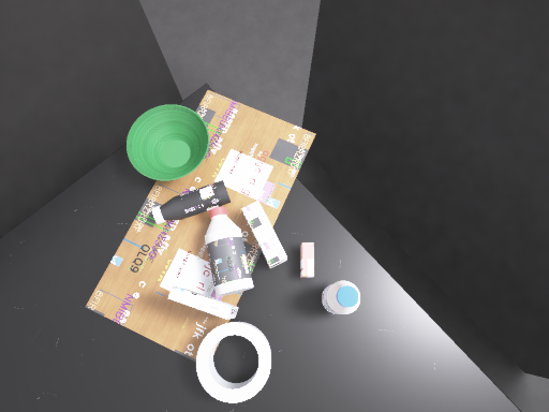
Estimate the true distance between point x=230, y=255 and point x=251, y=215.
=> 8 centimeters
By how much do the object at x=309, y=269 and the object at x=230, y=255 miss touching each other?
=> 8 centimeters
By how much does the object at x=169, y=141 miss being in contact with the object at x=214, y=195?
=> 3 centimeters
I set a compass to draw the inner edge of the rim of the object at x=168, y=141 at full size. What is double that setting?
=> 14 centimeters
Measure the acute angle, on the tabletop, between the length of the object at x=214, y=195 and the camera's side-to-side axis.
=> 20°
